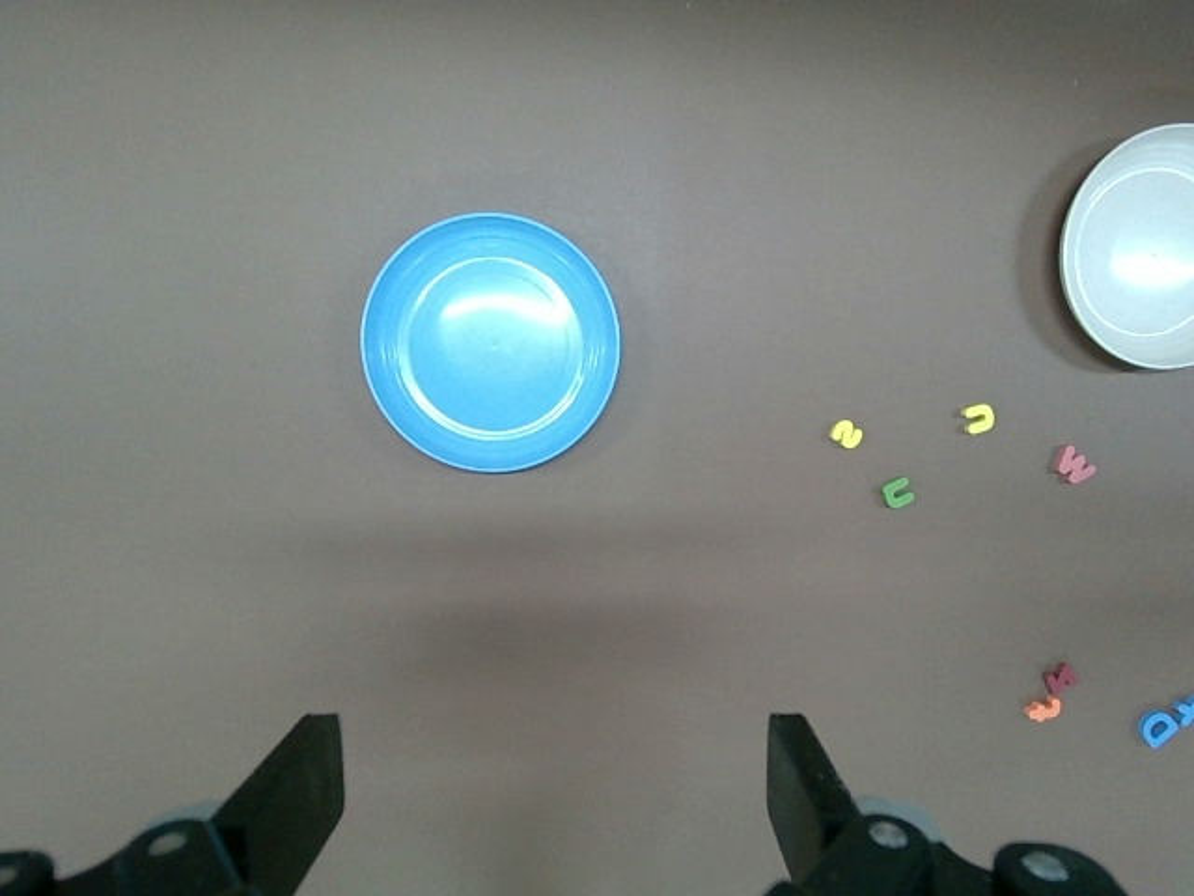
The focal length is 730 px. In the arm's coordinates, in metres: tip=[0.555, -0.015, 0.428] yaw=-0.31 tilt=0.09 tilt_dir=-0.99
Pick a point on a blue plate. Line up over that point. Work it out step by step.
Blue plate: pixel (489, 340)
Spot straight below the gripper: (553, 456)
Gap right in the picture ≈ -0.047 m
Gap up in the picture ≈ 0.095 m
Picture right, in the arm's axes = (cos(yaw), sin(yaw)) = (cos(-0.31), sin(-0.31)) = (0.952, -0.305)
Picture up, in the arm's axes = (-sin(yaw), cos(yaw)) = (0.305, 0.952)
Move = gap right * picture right + gap up * picture up = -0.047 * (0.952, -0.305) + 0.095 * (0.305, 0.952) = (-0.016, 0.105) m
New position = tip + move = (0.555, -0.015) + (-0.016, 0.105) = (0.539, 0.090) m
Length of the move = sqrt((-0.016)^2 + 0.105^2) = 0.106 m
Lined up before the move (within 0.02 m)? 0.106 >= 0.02, so no
